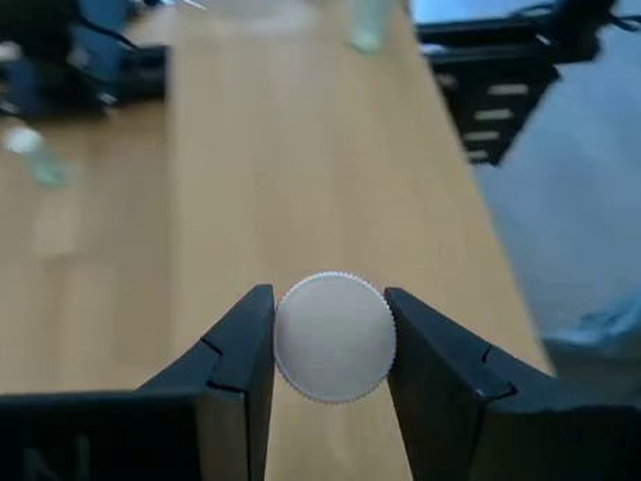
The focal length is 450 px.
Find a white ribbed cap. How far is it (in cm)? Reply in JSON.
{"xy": [335, 326], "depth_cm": 9.7}
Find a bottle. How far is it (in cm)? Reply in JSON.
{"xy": [365, 35], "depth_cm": 34.8}
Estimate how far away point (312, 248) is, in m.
0.274
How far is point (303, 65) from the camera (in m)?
0.351
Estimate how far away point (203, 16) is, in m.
0.379
